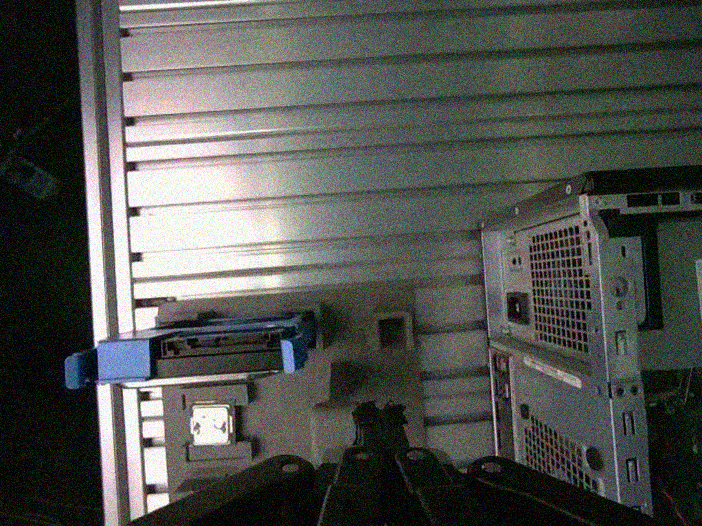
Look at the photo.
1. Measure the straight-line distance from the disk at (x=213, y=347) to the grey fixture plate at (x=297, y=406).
16.4 cm
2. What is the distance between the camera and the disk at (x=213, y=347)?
21.9 cm
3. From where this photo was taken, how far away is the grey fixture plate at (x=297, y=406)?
36.2 cm
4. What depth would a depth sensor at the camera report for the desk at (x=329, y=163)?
37.9 cm
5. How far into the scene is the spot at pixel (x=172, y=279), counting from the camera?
37.4 cm
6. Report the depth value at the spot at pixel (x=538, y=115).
38.4 cm
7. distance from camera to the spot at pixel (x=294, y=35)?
38.3 cm
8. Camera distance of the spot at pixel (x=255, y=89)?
38.0 cm
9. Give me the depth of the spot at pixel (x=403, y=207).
37.9 cm
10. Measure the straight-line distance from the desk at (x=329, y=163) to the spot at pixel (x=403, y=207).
7.5 cm
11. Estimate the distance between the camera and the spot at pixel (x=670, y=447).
35.7 cm
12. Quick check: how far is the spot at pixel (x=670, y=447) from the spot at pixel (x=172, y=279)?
44.3 cm
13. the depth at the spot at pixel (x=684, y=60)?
38.8 cm
